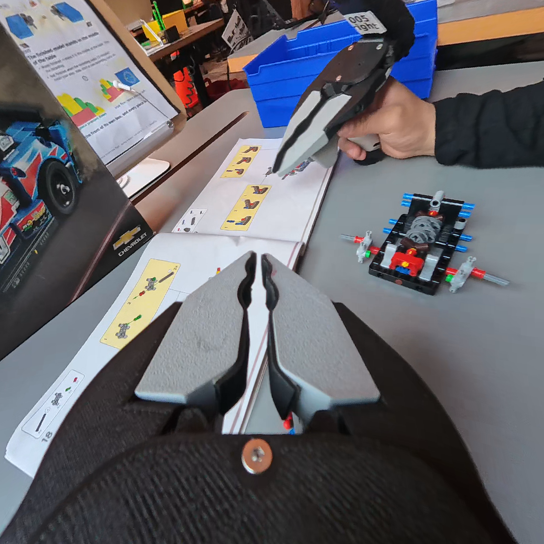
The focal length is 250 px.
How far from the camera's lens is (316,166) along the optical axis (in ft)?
1.250

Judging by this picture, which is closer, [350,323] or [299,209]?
[350,323]

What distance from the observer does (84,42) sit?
14.65 inches

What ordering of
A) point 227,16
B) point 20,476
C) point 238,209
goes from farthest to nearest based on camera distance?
1. point 227,16
2. point 238,209
3. point 20,476

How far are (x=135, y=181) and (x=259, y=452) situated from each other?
54.7cm

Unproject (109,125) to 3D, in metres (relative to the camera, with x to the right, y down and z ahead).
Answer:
(-0.247, -0.221, 0.379)

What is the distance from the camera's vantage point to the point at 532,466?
0.144 metres

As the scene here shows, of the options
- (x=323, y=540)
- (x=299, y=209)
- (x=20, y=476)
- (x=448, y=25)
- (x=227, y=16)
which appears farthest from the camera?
(x=227, y=16)

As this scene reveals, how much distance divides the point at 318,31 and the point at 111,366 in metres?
0.704

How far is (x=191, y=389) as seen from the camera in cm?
6.4

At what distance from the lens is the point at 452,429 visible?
0.059m

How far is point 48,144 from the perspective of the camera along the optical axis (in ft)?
0.787

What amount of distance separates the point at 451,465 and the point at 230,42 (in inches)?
146.18

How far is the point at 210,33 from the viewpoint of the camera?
1.810 meters

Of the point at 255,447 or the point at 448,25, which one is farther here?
the point at 448,25

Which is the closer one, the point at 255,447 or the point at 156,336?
the point at 255,447

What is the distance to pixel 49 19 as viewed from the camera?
1.137 ft

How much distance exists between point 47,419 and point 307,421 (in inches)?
10.38

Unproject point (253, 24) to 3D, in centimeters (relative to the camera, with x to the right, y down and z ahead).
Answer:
(-21.7, -273.7, 289.5)

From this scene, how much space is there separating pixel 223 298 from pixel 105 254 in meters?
0.294

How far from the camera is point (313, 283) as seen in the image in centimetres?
25.2

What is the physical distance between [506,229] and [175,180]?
1.514ft

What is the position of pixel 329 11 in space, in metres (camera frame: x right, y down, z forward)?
(0.164, -0.754, 0.771)
